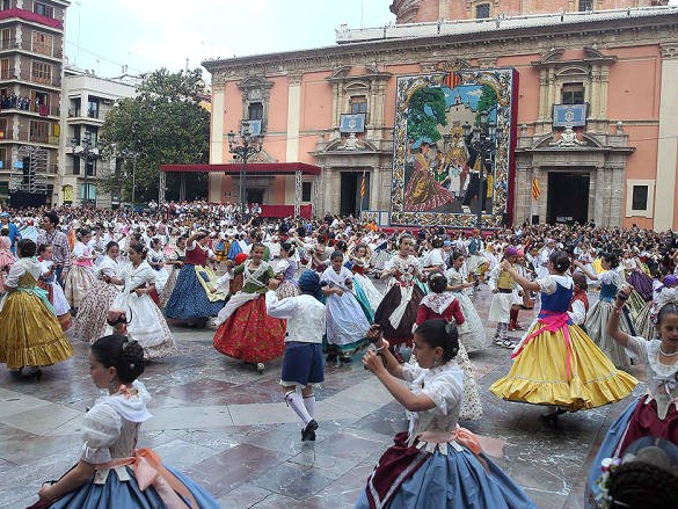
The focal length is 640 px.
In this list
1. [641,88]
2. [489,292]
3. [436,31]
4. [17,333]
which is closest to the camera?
[17,333]

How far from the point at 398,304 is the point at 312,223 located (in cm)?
2030

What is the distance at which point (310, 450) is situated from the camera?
19.3 feet

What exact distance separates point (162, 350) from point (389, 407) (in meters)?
3.41

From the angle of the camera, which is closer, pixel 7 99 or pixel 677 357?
pixel 677 357

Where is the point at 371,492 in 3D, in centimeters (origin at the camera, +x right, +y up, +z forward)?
(18, -129, 349)

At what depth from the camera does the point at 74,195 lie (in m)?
53.8

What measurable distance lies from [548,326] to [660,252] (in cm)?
1168

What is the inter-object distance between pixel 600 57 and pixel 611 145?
4188 mm

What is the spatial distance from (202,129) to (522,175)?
76.8 ft

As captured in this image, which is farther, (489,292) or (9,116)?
(9,116)

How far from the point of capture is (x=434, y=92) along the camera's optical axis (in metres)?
33.1

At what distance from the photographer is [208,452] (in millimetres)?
5774

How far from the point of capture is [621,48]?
29.5m

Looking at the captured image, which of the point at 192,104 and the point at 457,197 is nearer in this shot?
the point at 457,197

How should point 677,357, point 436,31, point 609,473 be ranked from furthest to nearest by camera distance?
point 436,31
point 677,357
point 609,473

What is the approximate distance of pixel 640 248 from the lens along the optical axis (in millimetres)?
17748

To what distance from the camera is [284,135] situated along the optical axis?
3907cm

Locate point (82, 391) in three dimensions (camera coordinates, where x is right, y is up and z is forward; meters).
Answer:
(-2.93, -1.57, 7.52)

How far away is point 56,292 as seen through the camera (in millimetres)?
9537

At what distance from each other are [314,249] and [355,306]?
179 cm

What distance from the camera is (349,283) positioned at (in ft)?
30.1

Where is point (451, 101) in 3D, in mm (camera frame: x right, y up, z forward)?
(5784, 7861, 32612)
